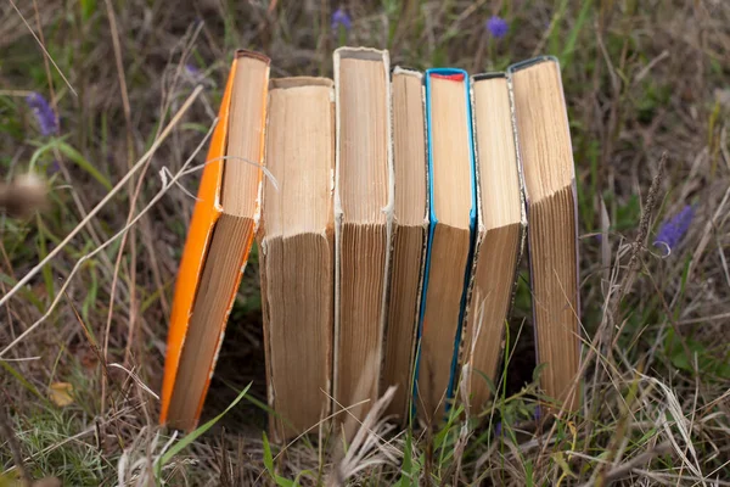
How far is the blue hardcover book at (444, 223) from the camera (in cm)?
128.1
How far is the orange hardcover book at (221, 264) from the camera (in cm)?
128.3
